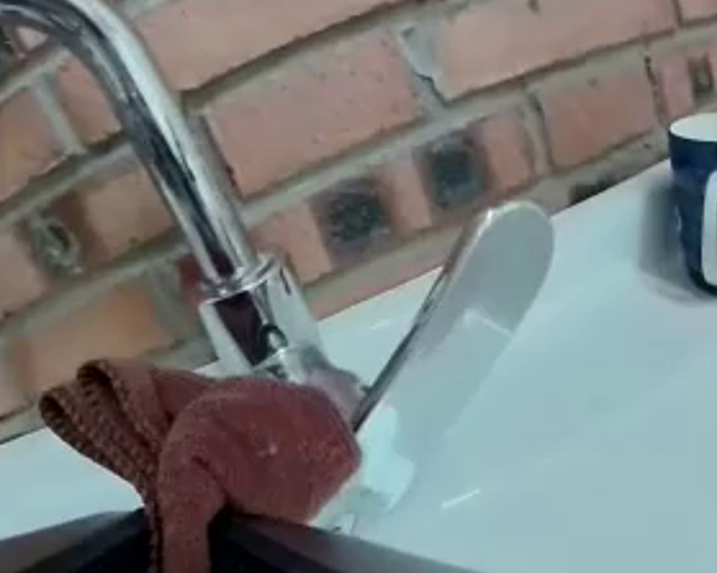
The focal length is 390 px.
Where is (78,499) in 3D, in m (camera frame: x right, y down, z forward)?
(-0.160, 0.134, 0.172)

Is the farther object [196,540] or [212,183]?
[212,183]

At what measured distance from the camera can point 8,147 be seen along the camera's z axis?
0.147 meters

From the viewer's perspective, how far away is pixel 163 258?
7.74 inches

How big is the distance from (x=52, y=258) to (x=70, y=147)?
6.6 cm

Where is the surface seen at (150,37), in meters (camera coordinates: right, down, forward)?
(-0.093, -0.132, 0.161)

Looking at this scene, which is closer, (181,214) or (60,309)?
(181,214)

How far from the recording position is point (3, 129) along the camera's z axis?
143 millimetres

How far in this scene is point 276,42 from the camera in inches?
7.26

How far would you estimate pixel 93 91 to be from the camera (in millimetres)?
158

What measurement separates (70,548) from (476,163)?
0.259m

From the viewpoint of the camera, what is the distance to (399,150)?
22.3 centimetres

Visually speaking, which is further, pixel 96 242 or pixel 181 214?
pixel 96 242

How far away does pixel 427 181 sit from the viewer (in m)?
0.234

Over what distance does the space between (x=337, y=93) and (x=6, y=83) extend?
0.591 feet

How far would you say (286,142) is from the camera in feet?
0.661

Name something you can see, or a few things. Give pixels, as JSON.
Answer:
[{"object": "dark red cloth", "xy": [224, 430]}]

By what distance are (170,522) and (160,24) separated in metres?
0.219
